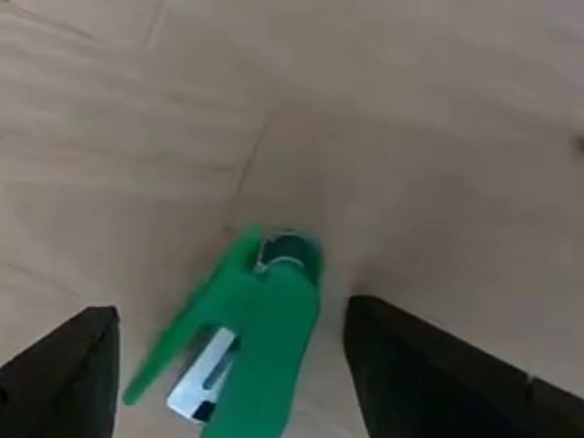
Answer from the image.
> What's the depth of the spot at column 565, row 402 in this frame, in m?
0.074
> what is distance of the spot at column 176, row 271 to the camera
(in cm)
10.3
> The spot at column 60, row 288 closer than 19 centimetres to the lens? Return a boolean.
true
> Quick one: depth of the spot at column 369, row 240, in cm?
9.9
